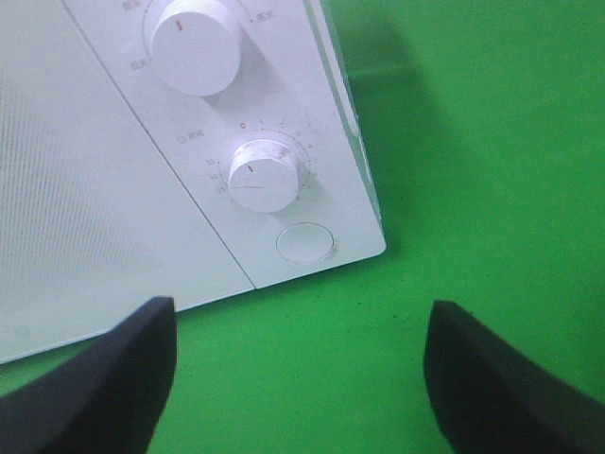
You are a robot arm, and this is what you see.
which farther the round button seen at x=305, y=243 or the white microwave:
The round button.
the round button seen at x=305, y=243 - width:
3.4 cm.
true width of the dial seen at x=263, y=174:
3.4 cm.
